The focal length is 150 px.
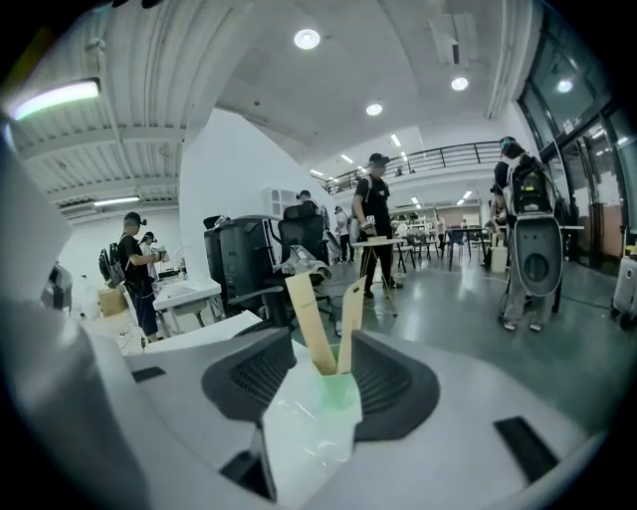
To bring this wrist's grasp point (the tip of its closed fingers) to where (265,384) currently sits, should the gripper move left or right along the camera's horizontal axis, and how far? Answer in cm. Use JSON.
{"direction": "left", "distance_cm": 2.5}

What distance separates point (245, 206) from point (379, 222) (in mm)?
2283

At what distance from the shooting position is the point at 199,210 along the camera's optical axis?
4.445 feet

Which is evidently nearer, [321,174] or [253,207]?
[253,207]

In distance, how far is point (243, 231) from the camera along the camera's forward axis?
1331 mm

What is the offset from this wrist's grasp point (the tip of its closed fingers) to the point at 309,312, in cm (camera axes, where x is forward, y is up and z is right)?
(10.3, -2.8, -1.0)

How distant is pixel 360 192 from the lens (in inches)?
59.97

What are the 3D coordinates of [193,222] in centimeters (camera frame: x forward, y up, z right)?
(131.4, 36.5, -136.9)

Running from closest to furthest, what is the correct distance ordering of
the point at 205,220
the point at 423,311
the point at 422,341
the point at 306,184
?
1. the point at 422,341
2. the point at 423,311
3. the point at 205,220
4. the point at 306,184

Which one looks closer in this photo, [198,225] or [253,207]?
[198,225]

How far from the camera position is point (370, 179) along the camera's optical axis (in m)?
1.520

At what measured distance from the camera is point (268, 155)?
2834mm

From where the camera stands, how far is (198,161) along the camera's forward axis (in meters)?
1.282

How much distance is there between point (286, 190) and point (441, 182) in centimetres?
497.2

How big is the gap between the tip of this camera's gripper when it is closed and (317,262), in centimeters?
115.0

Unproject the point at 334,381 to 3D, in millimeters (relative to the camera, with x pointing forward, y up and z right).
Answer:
(170, -171, 20)

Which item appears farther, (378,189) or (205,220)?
(205,220)

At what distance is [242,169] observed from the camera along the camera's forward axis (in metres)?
2.404

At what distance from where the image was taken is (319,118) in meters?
4.569

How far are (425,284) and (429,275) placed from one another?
456 mm

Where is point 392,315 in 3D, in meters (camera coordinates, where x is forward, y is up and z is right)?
(1.263, -0.547, 0.670)

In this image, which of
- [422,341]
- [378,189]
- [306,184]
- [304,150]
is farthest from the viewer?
[304,150]

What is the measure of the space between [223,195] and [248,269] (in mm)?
1677

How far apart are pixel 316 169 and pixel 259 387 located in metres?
9.018

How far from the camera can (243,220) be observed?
1352mm

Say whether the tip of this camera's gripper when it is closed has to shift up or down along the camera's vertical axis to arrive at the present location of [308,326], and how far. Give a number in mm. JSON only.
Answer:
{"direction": "down", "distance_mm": 48}

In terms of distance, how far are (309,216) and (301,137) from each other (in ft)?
21.416
